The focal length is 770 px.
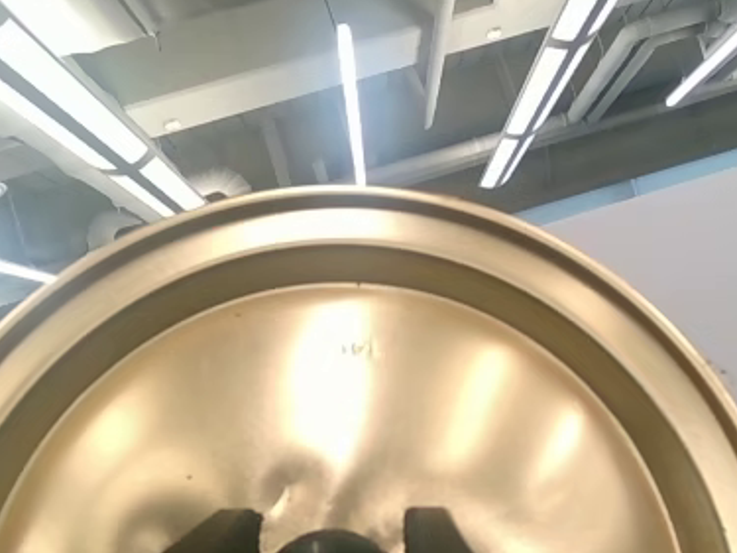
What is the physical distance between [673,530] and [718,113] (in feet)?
18.834

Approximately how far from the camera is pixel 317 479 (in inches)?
5.42

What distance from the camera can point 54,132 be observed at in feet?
8.994

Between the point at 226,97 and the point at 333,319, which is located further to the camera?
the point at 226,97

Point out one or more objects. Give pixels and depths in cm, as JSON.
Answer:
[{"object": "golden domed lid", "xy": [559, 433], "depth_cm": 14.1}]

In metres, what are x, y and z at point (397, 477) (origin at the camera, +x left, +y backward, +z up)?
(-0.005, -0.138, -0.037)

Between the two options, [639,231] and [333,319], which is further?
[639,231]

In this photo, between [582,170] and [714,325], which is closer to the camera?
[714,325]

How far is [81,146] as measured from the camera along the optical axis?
2.892 meters

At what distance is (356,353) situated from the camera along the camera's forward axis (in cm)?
14.6

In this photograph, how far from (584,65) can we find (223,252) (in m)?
4.903

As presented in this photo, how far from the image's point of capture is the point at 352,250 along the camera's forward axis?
15.0 cm

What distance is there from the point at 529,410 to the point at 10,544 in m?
0.097

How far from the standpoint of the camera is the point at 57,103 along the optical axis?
98.87 inches

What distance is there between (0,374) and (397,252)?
7.6 centimetres

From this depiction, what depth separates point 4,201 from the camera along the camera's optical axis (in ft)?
13.935

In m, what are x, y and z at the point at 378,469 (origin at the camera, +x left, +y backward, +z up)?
(-0.002, -0.138, -0.035)

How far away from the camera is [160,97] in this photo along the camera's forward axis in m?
3.911
